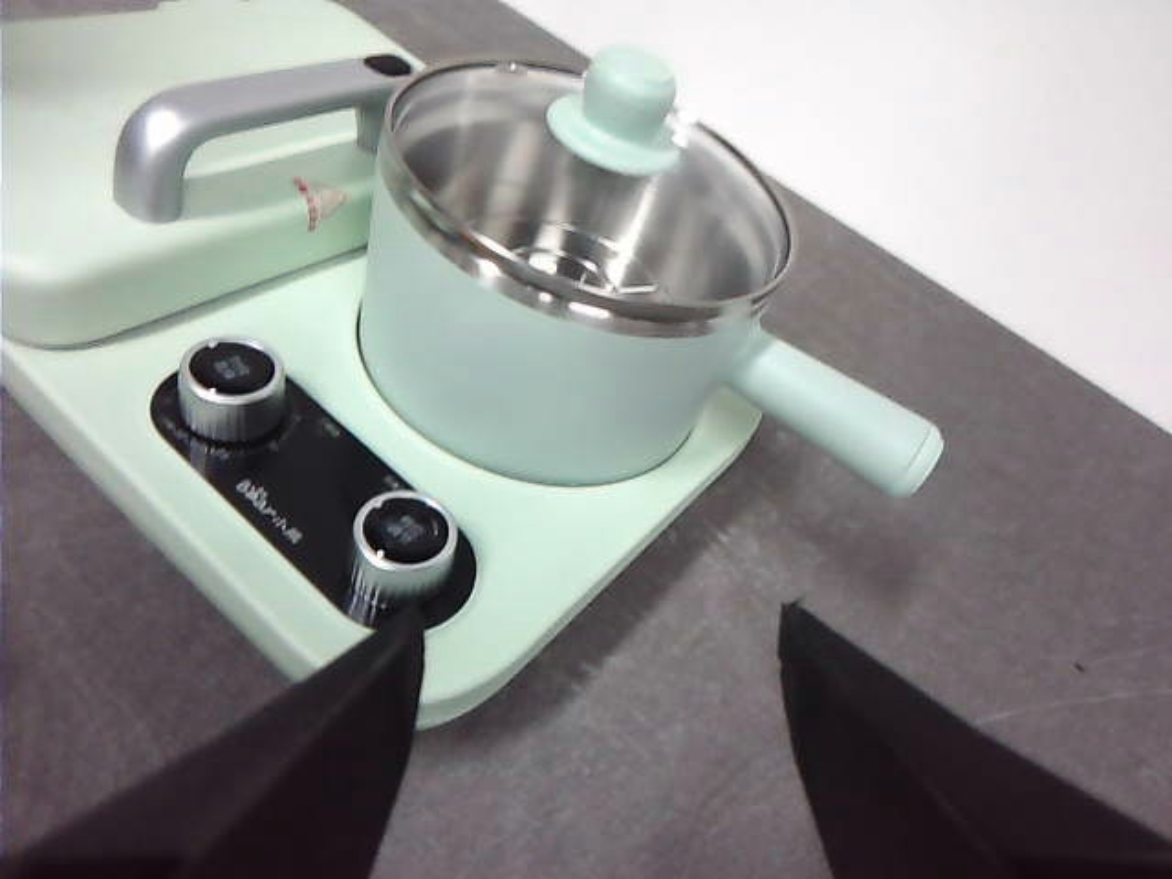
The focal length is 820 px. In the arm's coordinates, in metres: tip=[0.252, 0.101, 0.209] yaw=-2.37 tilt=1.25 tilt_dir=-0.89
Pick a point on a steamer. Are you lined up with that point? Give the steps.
Steamer: at (530, 365)
Where the gripper would land if lowered vertically: below the image
Offset right in the image ~ -0.008 m
Offset up in the image ~ 0.151 m
Image right, in the arm's axes = (cos(yaw), sin(yaw)) = (cos(-2.37), sin(-2.37)) = (-0.717, -0.697)
Image up, in the arm's axes = (-sin(yaw), cos(yaw)) = (0.697, -0.717)
Move = offset right * image right + offset up * image up = -0.008 * (-0.717, -0.697) + 0.151 * (0.697, -0.717) = (0.111, -0.103) m
Target = tip + move = (0.252, 0.101) + (0.111, -0.103) = (0.363, -0.002) m
Length of the move = sqrt(0.111**2 + (-0.103)**2) = 0.151 m
Lined up (within 0.02 m)? 0.151 >= 0.02, so no
